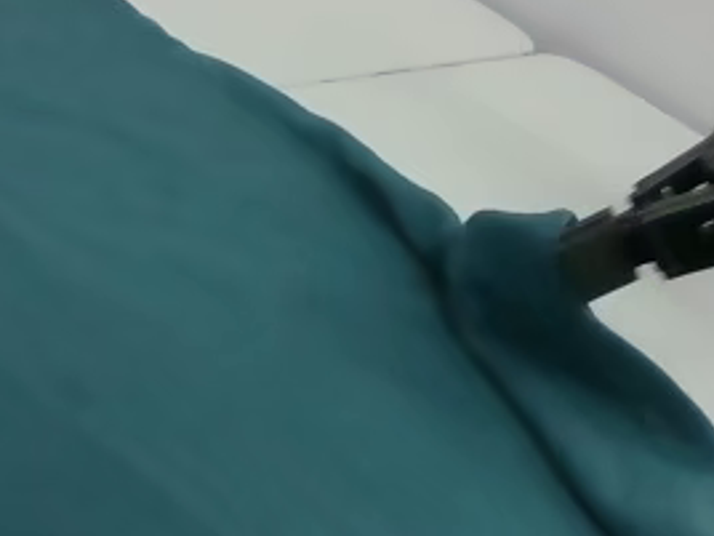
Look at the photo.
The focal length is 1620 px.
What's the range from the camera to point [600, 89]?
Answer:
~84.1 centimetres
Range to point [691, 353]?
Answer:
~60.4 centimetres
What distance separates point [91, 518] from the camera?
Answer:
~37.3 centimetres
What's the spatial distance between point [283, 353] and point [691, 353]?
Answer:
~19.0 centimetres
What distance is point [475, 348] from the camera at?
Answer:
~52.7 centimetres
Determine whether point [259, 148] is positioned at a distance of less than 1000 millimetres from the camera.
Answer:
yes
